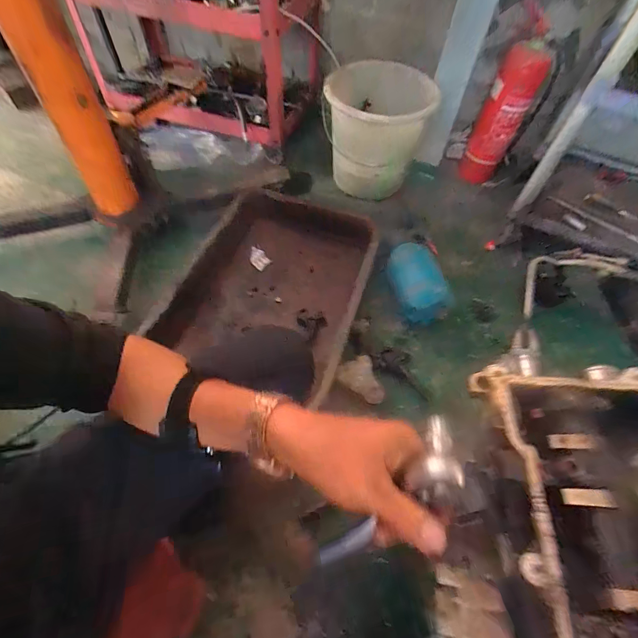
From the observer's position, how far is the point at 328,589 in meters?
0.63

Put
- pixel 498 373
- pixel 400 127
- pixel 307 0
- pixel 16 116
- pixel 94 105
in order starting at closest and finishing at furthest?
1. pixel 498 373
2. pixel 94 105
3. pixel 400 127
4. pixel 307 0
5. pixel 16 116

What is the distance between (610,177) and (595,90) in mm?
496

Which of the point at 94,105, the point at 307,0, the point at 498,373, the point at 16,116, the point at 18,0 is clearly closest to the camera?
the point at 498,373

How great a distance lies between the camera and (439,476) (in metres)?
0.22

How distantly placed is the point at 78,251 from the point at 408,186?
104.1 centimetres

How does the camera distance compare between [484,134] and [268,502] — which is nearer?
[268,502]

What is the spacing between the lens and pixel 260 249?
1012 mm

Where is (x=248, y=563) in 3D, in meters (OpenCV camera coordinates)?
(-0.129, 0.445, 0.640)

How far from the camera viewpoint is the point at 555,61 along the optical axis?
93.5cm

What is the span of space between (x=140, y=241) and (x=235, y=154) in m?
0.46

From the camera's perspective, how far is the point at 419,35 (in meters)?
1.09

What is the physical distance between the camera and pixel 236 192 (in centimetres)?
110.9

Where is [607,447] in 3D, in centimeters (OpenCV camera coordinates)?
(19.9, 8.9, 23.8)

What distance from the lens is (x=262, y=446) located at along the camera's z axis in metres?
0.26

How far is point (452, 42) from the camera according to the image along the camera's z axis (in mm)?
968

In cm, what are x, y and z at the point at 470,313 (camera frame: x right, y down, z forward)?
(38.8, -1.5, 88.5)

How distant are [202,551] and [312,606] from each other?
0.716ft

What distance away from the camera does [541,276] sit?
0.95 meters

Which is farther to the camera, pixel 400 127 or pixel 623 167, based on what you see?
pixel 623 167

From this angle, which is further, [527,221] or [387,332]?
[527,221]

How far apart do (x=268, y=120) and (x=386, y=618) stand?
133.3 centimetres

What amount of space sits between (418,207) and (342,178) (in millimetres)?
287
